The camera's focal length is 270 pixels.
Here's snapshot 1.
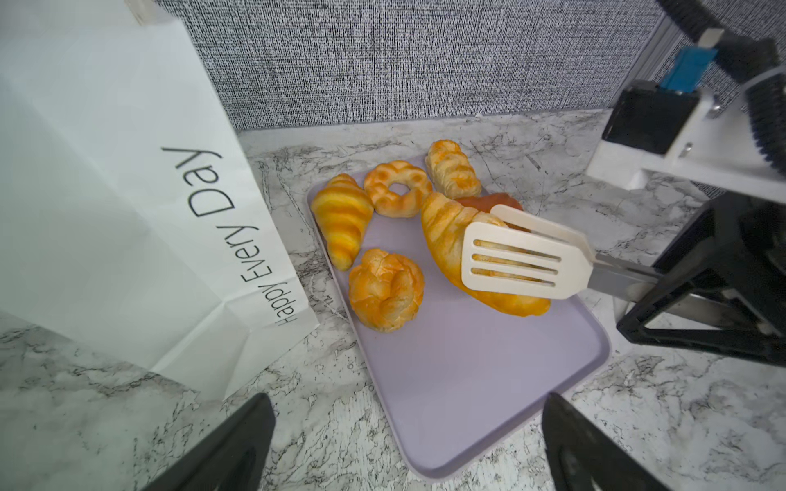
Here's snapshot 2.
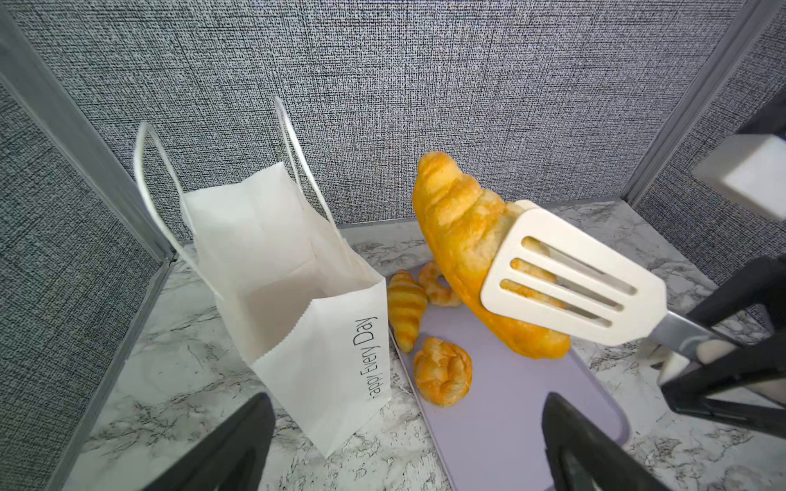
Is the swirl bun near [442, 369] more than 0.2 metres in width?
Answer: No.
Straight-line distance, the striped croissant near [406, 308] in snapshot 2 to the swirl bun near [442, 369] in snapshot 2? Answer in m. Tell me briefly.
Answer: Approximately 0.111 metres.
